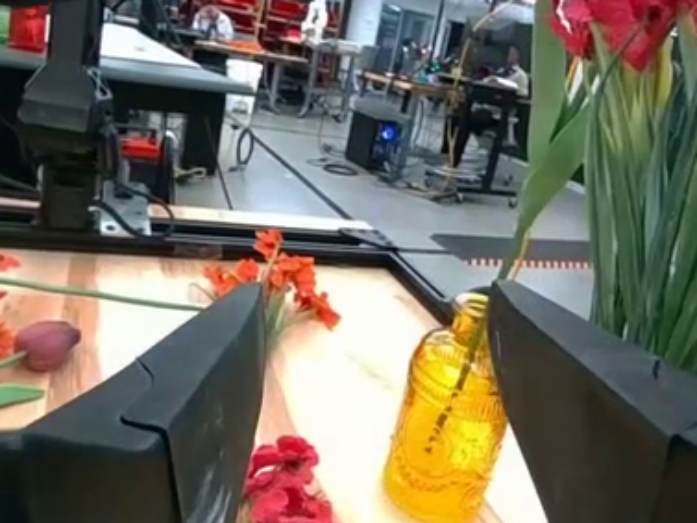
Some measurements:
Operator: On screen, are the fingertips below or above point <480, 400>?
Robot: above
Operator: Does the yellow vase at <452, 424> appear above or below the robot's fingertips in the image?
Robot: below
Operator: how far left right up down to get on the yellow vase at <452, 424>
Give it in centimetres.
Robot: right 6.1 centimeters, then down 17.6 centimeters
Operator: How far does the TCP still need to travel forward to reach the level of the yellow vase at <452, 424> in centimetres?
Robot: 18.0 centimeters
